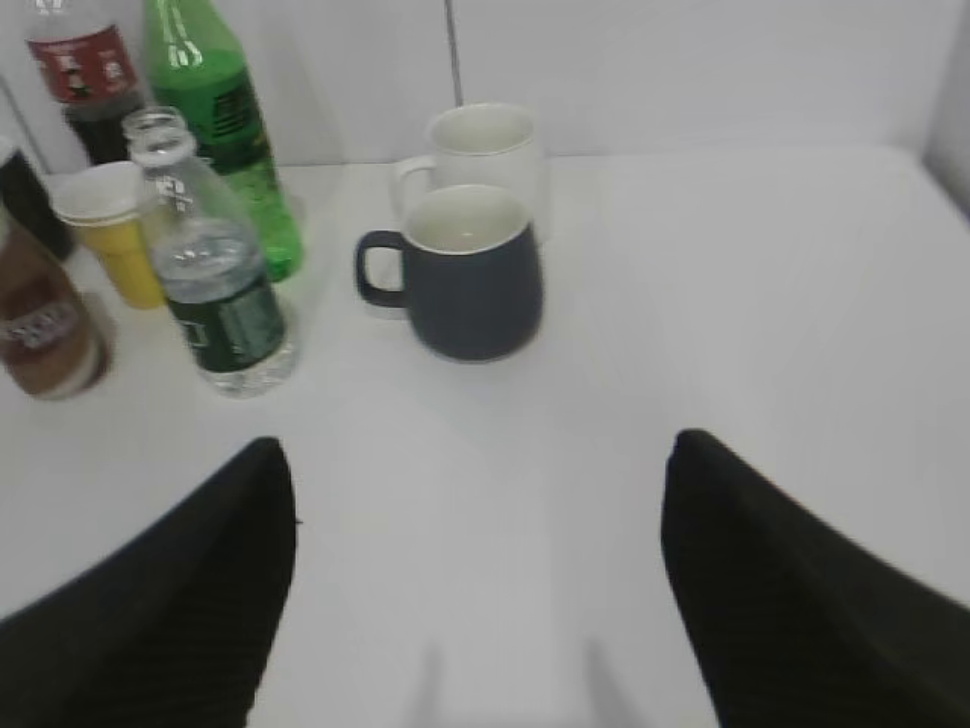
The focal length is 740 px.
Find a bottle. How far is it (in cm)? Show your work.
Position in the image: (206, 258)
Opposite edges: (158, 127), (258, 394)
Apparent span = sqrt((258 - 158)**2 + (394 - 127)**2) = 285 px
Real span ~ 16.0 cm
Distance from the camera = focal length * real span / apparent span = 740 * 16.0 / 285 = 41.5 cm
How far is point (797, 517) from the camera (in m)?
0.090
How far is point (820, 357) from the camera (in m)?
0.432
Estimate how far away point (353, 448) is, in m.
0.412
